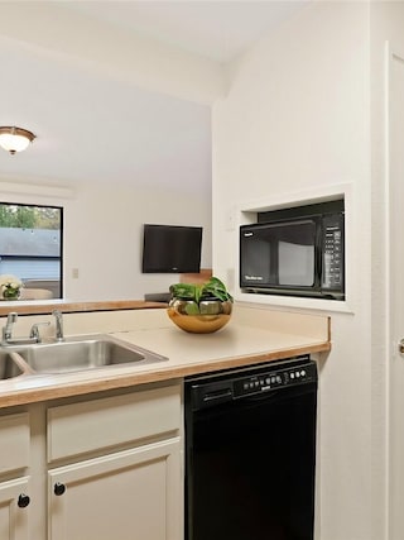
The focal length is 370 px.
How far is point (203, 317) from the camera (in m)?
1.614
